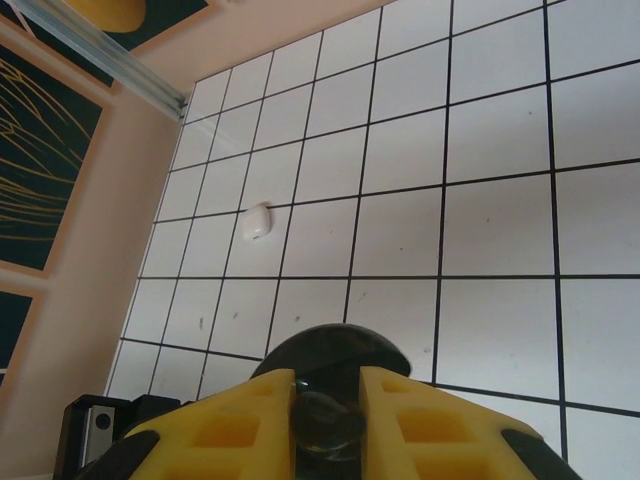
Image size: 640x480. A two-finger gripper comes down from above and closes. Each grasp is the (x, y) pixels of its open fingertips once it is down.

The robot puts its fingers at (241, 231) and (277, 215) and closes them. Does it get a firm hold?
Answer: Yes

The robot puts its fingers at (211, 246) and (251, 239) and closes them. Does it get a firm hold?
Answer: No

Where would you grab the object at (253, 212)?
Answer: [[244, 247], [270, 202]]

